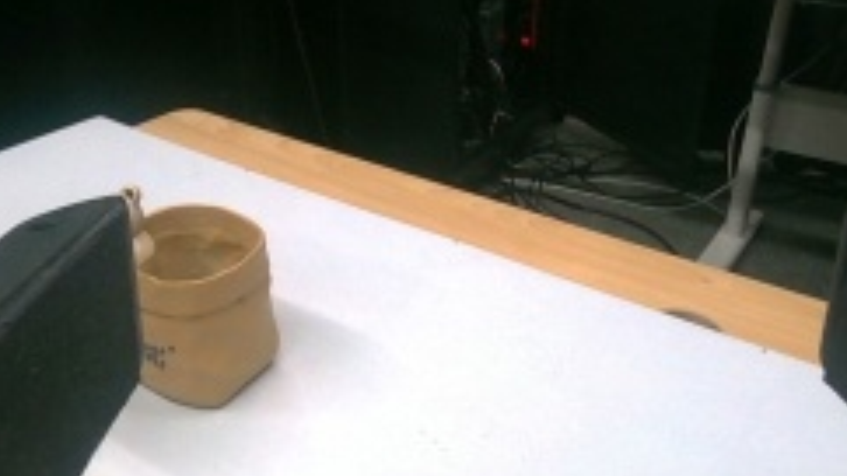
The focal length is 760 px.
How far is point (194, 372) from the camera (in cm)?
36.5
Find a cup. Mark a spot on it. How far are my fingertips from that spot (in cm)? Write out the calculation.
Where the fingertips would meet: pixel (458, 223), depth: about 11.2 cm
Cup: pixel (204, 299), depth: about 34.8 cm
Forward = object depth - fingertip depth = 34.8 - 11.2 = 23.6 cm
Right of the fingertips: about -9.7 cm
Down from the fingertips: about 4.9 cm
Total distance = sqrt(forward^2 + right^2 + down^2) = sqrt(23.6^2 + (-9.7)^2 + 4.9^2) = 26.0 cm
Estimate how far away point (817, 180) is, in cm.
207.0
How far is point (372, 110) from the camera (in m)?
1.751
